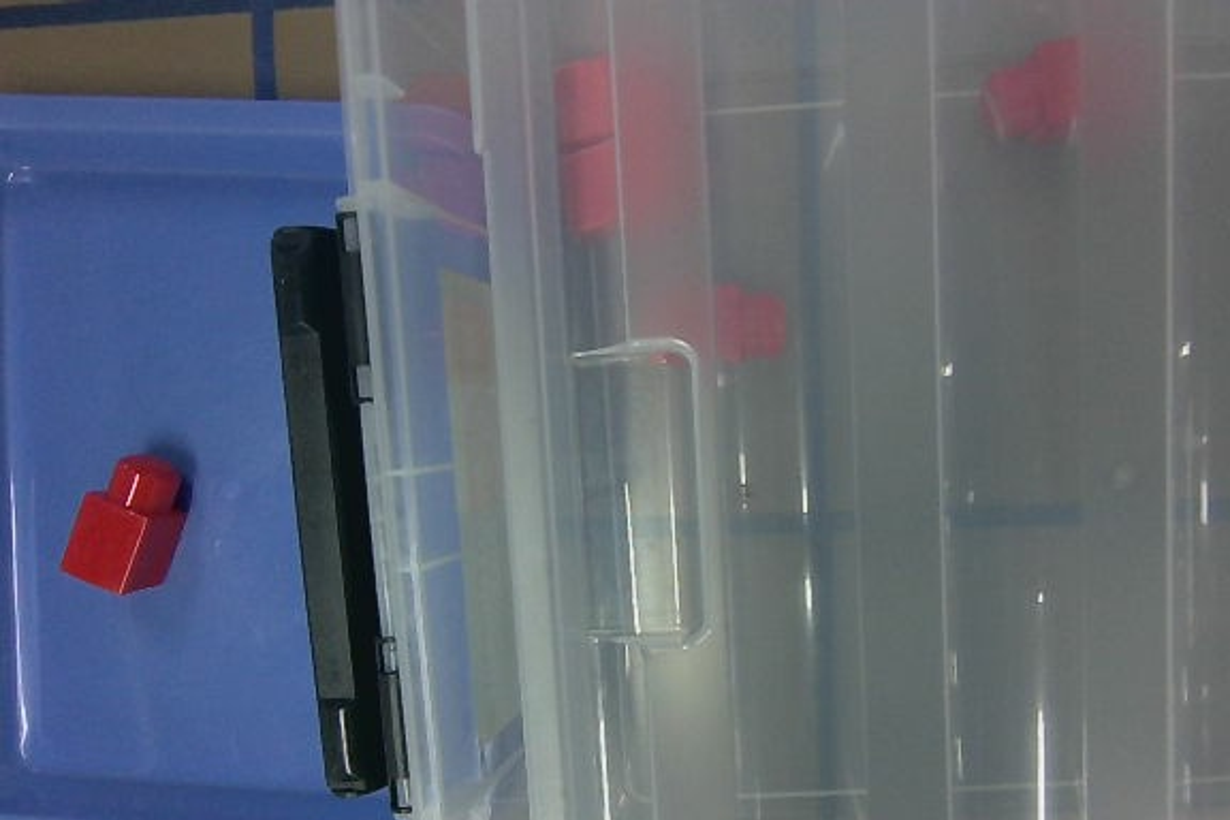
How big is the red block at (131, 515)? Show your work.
True size ≈ 5.9 cm
Edges: (107, 588), (151, 458)
Apparent size = sqrt((151 - 107)^2 + (588 - 458)^2) = 137 px
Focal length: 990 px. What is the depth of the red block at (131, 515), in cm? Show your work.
Depth = focal length * true size / apparent size = 990 * 5.9 / 137 = 42.6 cm
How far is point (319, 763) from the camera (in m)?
0.463
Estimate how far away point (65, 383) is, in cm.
45.1
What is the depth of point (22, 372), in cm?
45.2
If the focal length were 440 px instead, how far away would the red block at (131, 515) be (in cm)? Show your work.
Depth = focal length * true size / apparent size = 440 * 5.9 / 137 = 18.9 cm
